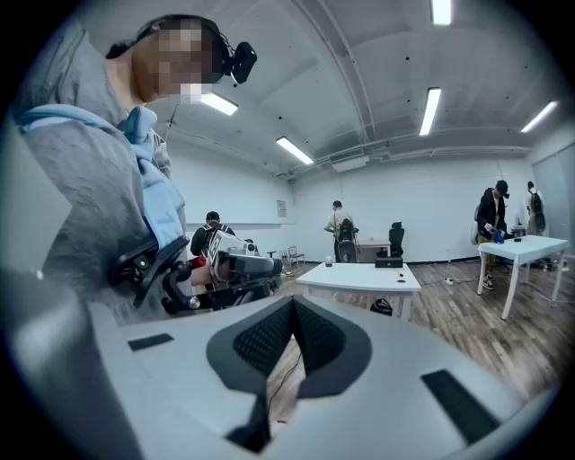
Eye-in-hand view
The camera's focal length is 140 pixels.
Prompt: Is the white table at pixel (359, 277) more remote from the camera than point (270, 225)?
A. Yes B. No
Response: B.

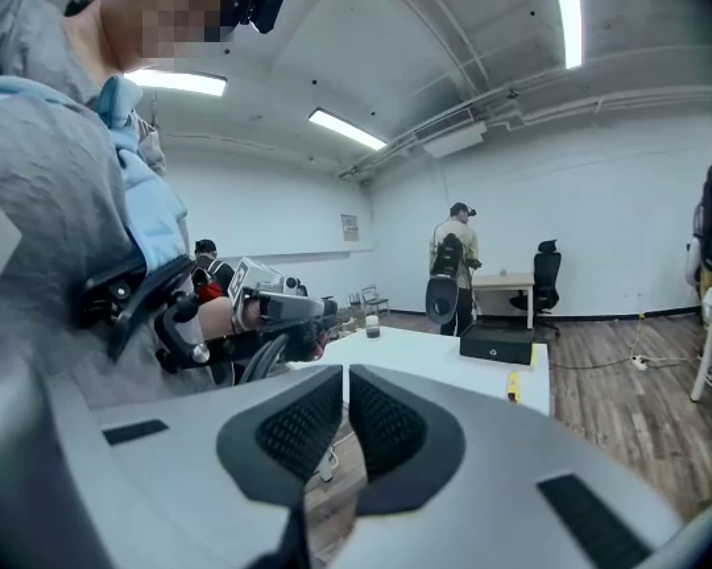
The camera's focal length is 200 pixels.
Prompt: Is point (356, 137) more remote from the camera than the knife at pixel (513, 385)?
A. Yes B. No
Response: A.

